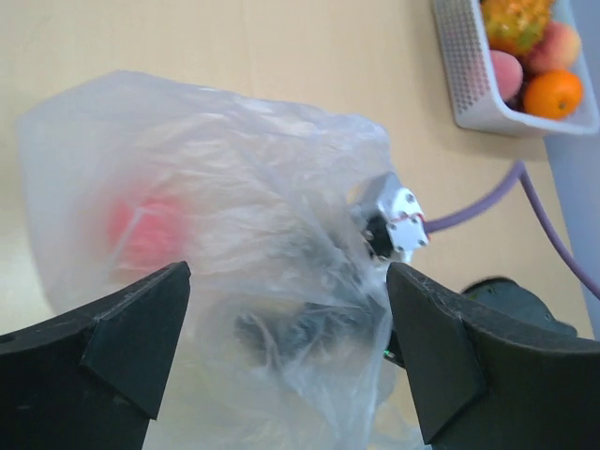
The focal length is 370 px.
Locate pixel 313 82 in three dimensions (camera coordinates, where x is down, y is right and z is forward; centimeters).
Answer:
(-20.7, 1.5, 51.5)

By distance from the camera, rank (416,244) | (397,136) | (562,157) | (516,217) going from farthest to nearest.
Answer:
(562,157) → (516,217) → (397,136) → (416,244)

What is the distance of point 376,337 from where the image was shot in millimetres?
286

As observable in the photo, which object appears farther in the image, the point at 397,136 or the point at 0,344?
the point at 397,136

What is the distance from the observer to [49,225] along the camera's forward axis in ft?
1.096

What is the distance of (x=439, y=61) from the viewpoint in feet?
2.105

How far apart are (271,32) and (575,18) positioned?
60.6 cm

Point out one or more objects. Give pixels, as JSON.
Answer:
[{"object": "blurred red fruit", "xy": [140, 225]}, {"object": "film", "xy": [300, 328]}]

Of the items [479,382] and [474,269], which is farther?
[474,269]

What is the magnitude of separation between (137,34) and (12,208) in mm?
240

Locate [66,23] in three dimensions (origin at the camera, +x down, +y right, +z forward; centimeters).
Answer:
(-22.4, -25.7, 39.4)

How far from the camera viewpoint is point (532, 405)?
0.199ft

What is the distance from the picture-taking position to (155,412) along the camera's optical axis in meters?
0.115

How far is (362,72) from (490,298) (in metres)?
0.444

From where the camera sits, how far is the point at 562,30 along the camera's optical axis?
1.777ft

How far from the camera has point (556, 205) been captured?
2.263ft

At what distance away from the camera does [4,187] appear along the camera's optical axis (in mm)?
335

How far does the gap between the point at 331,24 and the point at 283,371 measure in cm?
50.0
